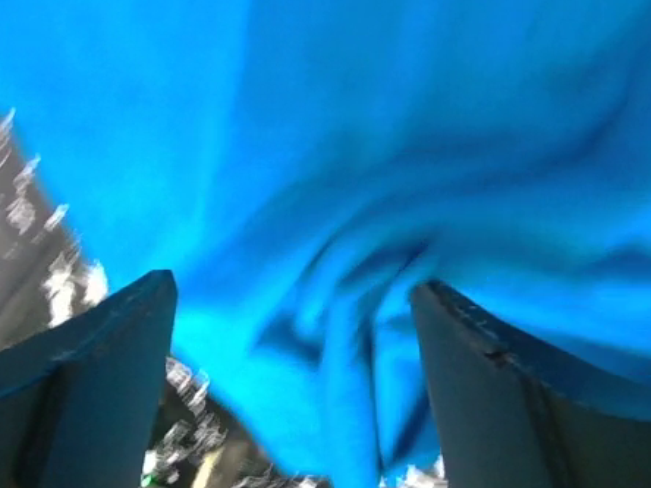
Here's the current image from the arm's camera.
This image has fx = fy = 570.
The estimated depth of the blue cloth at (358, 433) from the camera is 0.192 metres.
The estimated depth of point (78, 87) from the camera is 0.145 metres.
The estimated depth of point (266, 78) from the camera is 0.131 metres.
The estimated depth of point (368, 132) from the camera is 0.135 metres.
